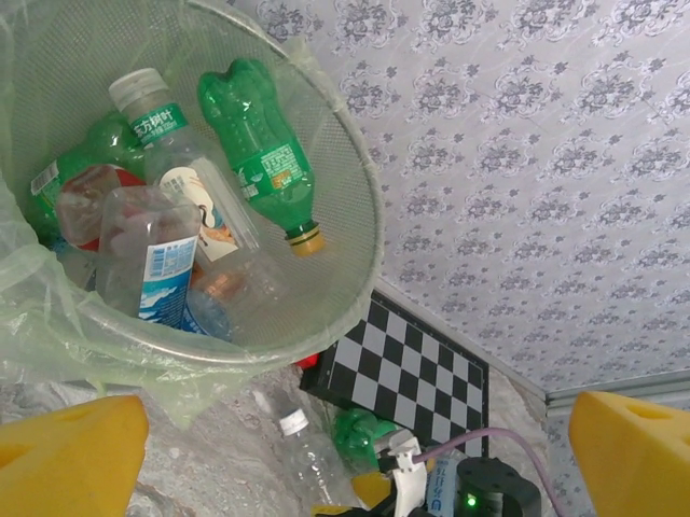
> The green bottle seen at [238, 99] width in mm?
~54mm
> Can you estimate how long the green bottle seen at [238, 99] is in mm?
~156mm
